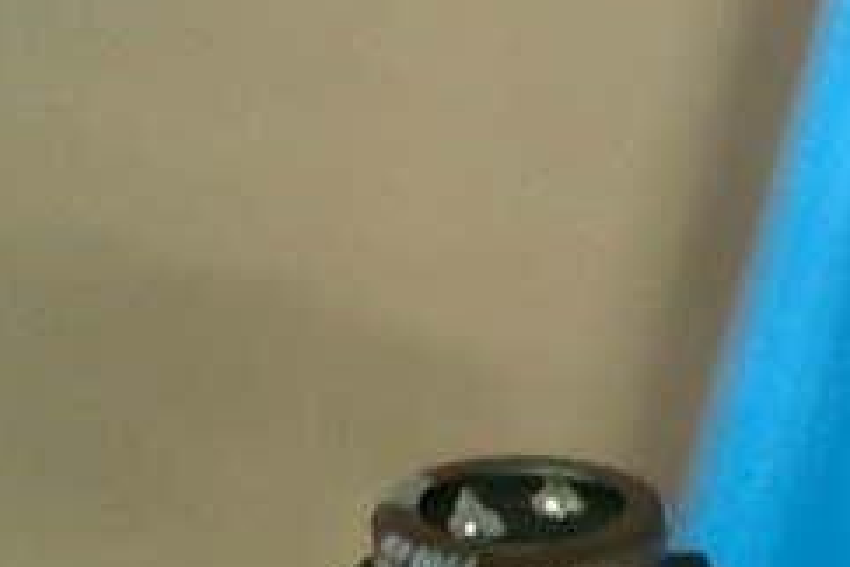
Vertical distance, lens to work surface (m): 0.26
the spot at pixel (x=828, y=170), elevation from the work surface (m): 0.03
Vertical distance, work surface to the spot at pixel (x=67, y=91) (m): 0.00
